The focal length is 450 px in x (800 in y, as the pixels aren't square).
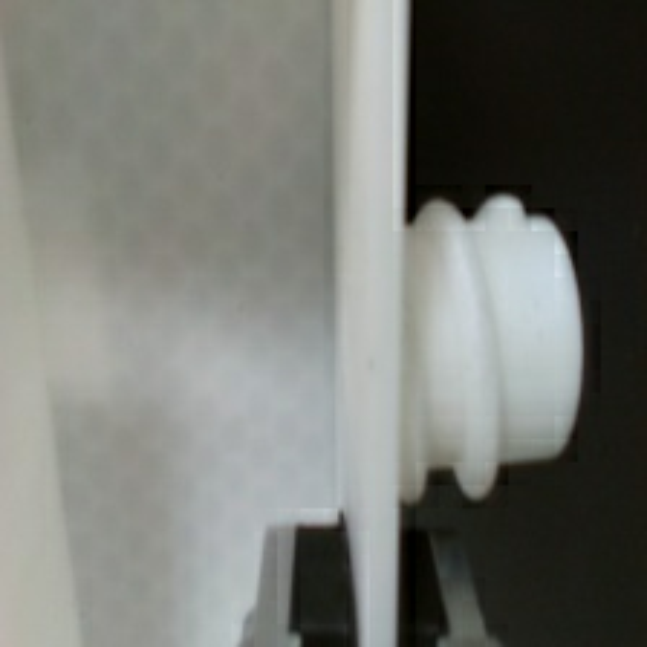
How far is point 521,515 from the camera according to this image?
0.12 m

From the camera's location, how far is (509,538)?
120mm
